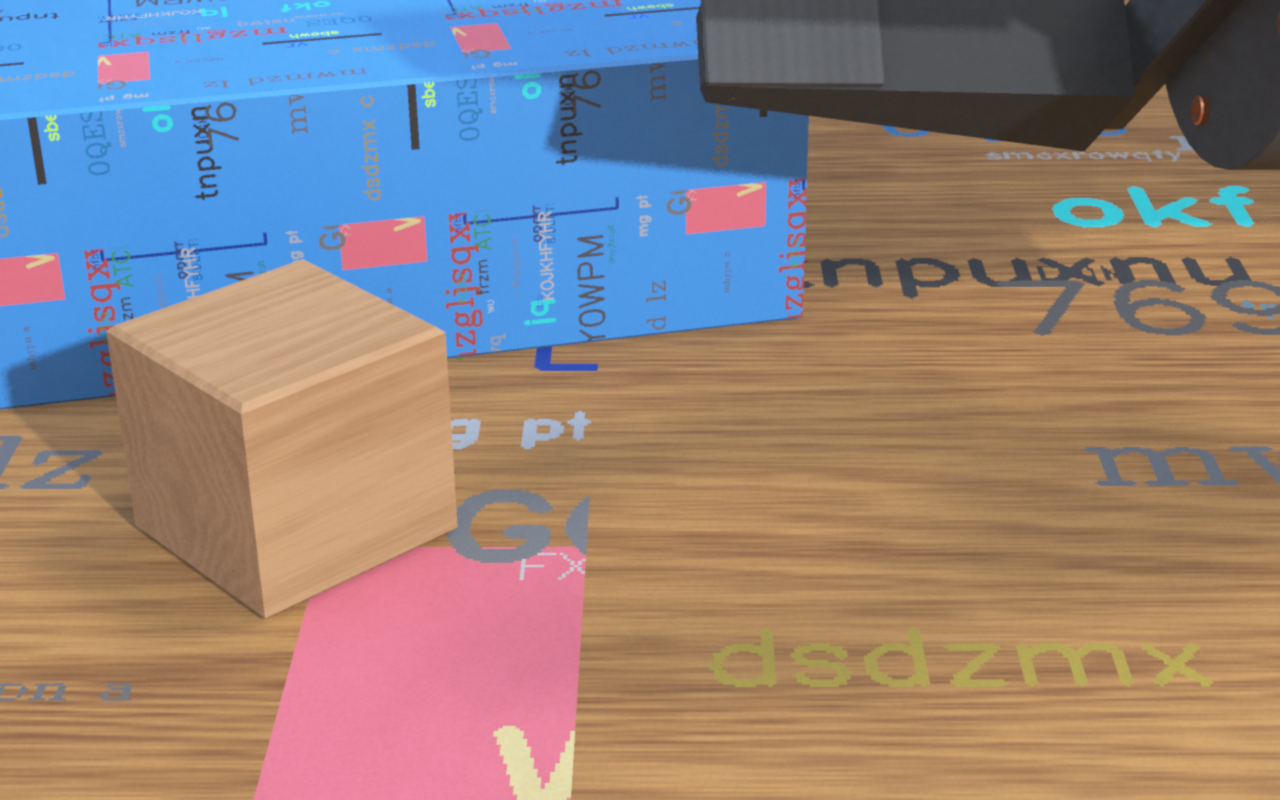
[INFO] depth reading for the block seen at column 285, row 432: 32 centimetres
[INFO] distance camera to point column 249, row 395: 32 centimetres
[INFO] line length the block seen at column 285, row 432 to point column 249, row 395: 1 centimetre
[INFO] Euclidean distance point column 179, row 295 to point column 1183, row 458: 19 centimetres
